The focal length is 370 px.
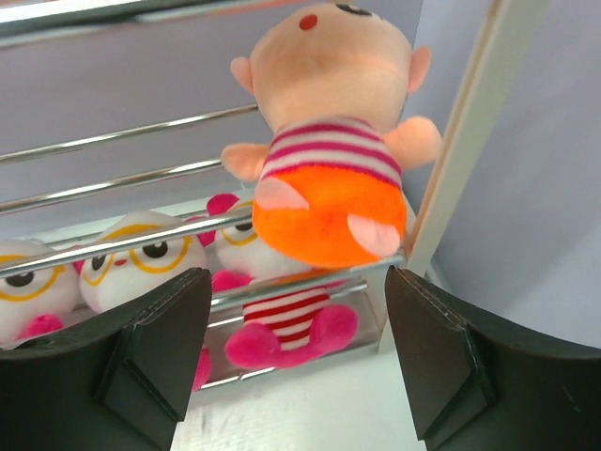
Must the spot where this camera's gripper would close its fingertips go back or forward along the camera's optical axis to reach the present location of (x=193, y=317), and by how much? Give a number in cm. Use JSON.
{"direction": "back", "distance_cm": 2.3}

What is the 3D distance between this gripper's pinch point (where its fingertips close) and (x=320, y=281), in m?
0.076

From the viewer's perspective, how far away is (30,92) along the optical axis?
0.356m

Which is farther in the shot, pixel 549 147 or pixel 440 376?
pixel 549 147

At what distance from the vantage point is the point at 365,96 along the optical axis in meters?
0.201

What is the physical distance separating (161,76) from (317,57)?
0.237 metres

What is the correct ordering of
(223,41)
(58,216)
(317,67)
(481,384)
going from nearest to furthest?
(481,384)
(317,67)
(223,41)
(58,216)

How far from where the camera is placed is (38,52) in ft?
1.086

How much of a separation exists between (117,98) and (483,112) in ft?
1.194

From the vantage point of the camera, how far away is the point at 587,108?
0.761 feet

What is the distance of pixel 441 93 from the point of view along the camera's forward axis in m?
0.390

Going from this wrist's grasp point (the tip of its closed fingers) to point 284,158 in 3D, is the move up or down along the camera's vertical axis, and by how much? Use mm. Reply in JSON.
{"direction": "up", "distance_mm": 53}

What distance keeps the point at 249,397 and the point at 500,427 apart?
0.335 meters

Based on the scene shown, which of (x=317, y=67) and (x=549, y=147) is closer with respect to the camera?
(x=317, y=67)

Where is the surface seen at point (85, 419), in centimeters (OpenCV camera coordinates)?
(-3.9, 3.5, 6.6)

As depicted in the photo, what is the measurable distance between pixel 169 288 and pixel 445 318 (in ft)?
0.261

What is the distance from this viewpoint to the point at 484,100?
13.2cm

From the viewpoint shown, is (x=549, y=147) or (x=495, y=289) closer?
(x=549, y=147)

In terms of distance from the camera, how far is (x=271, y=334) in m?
0.311

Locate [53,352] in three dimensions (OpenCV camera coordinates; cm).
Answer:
(-4.1, 2.2, 6.1)

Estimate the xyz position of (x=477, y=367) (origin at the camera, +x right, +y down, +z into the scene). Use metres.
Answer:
(0.035, 0.028, 0.071)

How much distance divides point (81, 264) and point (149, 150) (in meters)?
0.153

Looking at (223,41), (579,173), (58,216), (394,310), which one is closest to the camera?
(394,310)

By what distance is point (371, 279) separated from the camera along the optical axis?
39.6cm

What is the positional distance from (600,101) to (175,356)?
0.895 feet

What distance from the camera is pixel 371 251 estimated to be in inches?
6.83

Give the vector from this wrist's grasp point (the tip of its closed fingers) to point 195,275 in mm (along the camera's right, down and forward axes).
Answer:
(-33, -1, -19)
